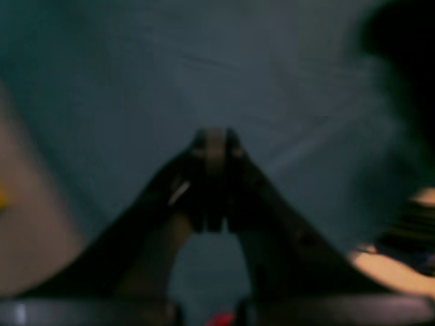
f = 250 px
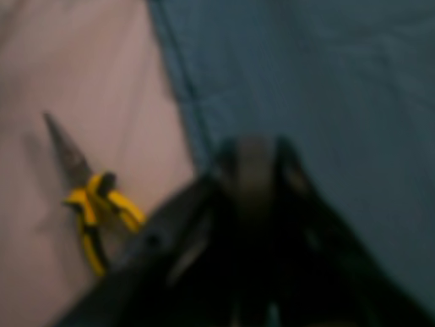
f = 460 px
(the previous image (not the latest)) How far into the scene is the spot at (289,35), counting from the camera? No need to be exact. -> 0.33 metres
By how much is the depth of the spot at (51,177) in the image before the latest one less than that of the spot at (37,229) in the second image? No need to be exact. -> 0.12 metres
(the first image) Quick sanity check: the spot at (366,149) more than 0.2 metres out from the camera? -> yep
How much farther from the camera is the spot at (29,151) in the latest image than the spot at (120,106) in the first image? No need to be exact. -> 0.12 metres
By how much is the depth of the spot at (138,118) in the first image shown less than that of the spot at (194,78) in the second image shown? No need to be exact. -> 0.10 metres
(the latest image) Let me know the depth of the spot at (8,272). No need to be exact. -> 0.39 metres
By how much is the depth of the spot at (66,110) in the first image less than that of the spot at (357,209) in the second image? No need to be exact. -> 0.06 metres
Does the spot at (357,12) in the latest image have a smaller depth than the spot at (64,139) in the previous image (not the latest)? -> nope
